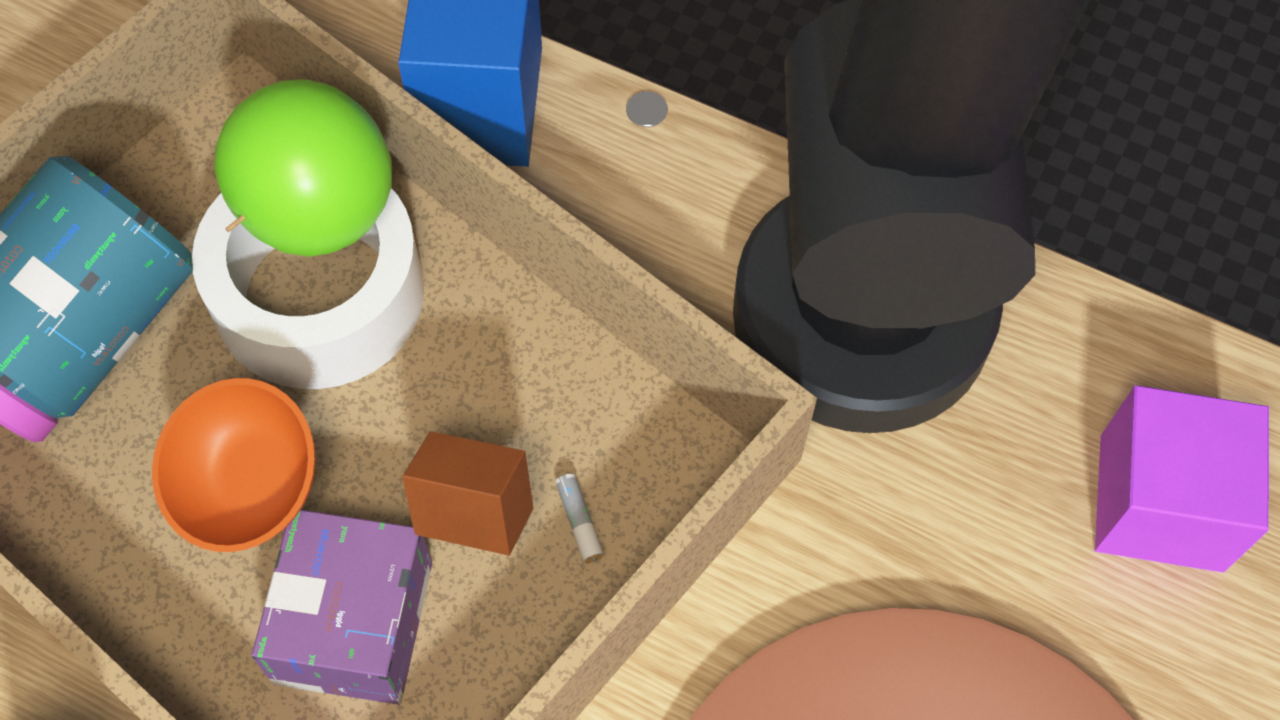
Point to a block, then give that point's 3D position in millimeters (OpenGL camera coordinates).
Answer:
(469, 492), at (-73, -57, -693)

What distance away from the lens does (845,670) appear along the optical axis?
2.443ft

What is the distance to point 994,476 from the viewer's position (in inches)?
31.54

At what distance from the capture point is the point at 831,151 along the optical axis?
669mm

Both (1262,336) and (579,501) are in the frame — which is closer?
(579,501)

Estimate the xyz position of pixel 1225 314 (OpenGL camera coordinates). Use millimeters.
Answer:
(672, 52, -1845)

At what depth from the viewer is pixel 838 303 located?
27.83 inches

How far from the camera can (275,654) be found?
27.67 inches

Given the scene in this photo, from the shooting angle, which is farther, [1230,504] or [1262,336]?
[1262,336]

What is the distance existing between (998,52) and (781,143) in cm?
32.0

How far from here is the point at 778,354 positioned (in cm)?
79.1

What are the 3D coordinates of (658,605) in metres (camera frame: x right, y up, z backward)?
(0.008, -0.113, -0.738)

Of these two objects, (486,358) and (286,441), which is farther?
(486,358)

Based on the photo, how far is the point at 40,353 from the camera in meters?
0.736

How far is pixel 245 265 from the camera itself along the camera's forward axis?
0.831m

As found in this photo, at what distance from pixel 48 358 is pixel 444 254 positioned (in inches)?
8.24

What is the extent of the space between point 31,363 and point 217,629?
15.1 centimetres

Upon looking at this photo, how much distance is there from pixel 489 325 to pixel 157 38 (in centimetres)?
23.0
